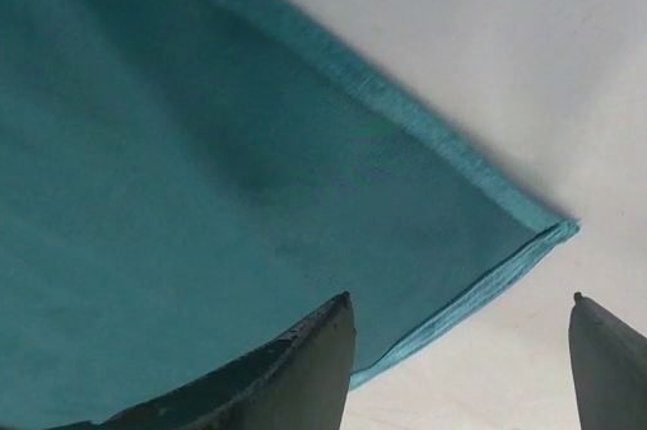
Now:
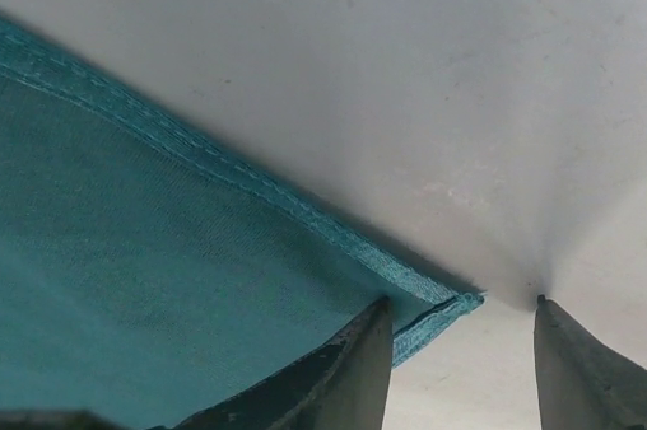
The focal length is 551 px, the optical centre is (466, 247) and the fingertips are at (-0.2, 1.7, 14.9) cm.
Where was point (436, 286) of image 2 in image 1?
[542, 214]
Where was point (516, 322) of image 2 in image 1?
[605, 254]
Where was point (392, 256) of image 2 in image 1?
[509, 183]
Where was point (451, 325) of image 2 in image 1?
[547, 254]
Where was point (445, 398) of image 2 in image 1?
[531, 338]
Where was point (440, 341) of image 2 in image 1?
[535, 273]
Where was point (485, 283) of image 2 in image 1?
[583, 211]
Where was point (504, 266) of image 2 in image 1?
[602, 194]
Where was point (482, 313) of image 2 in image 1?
[576, 243]
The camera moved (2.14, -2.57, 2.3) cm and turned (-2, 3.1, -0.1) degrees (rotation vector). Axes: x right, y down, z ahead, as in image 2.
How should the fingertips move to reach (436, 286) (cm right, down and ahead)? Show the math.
Same point in image 1: (542, 214)
Lens distortion: small
With the camera's turn undone = (542, 214) rotated by (2, -3.1, 0.1) degrees = (512, 195)
Disparity in y = 195 − 286 = -91 px
Pixels from centre = 195 − 247 = -52 px
Depth = (focal length × move down − pixels from centre × move ahead) ÷ disparity = (551 × (-2.57) − (-52) × 2.3) ÷ (-91) = (-1416.07 − (-119.6)) ÷ (-91) = -1296.47 ÷ (-91) = 14.2 cm
Right of the camera = (x − centre x) × depth ÷ focal length = (436 − 466) × 14.2 ÷ 551 = -0.8 cm
Down from the camera = (y − centre y) × depth ÷ focal length = (286 − 247) × 14.2 ÷ 551 = 1.0 cm
Offset = (right, down, depth) − fingertips = (-0.8, 1.0, 14.2) − (-0.2, 1.7, 14.9) = (-0.6, -0.7, -0.7) cm
Would closing now pinch that exact spot? yes
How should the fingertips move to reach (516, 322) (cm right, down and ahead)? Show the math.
Same point in image 1: (605, 254)
Lens distortion: small
With the camera's turn undone = (605, 254) rotated by (2, -3.1, 0.1) degrees = (574, 235)
Disparity in y = 235 − 322 = -87 px
Pixels from centre = 235 − 247 = -12 px
Depth = (focal length × move down − pixels from centre × move ahead) ÷ disparity = (551 × (-2.57) − (-12) × 2.3) ÷ (-87) = (-1416.07 − (-27.6)) ÷ (-87) = -1388.47 ÷ (-87) = 16.0 cm
Right of the camera = (x − centre x) × depth ÷ focal length = (516 − 466) × 16.0 ÷ 551 = 1.5 cm
Down from the camera = (y − centre y) × depth ÷ focal length = (322 − 247) × 16.0 ÷ 551 = 2.2 cm
Offset = (right, down, depth) − fingertips = (1.5, 2.2, 16.0) − (-0.2, 1.7, 14.9) = (1.7, 0.5, 1.1) cm
Would closing now pinch that exact spot? maybe
